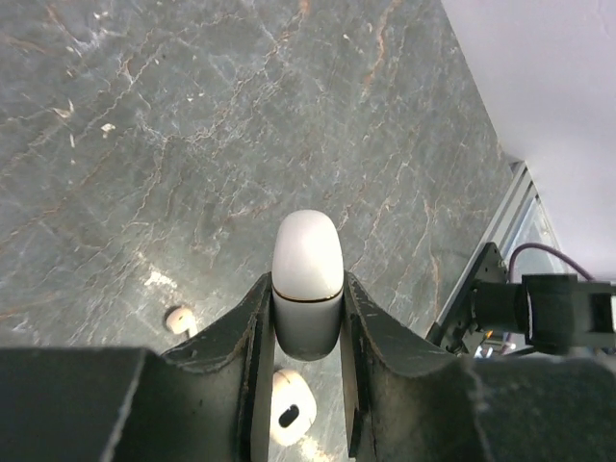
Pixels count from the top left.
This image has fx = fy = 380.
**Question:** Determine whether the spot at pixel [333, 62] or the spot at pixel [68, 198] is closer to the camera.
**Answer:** the spot at pixel [68, 198]

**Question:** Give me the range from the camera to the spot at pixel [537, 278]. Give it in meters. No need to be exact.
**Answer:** 0.41 m

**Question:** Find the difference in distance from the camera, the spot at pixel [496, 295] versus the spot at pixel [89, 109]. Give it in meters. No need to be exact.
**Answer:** 0.22 m

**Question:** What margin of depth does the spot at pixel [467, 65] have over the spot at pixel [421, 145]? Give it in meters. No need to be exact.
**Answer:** 0.10 m

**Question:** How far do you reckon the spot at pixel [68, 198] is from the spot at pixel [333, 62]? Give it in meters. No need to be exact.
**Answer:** 0.28 m

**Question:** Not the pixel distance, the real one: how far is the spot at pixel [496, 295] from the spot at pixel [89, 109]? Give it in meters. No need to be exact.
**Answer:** 0.45 m

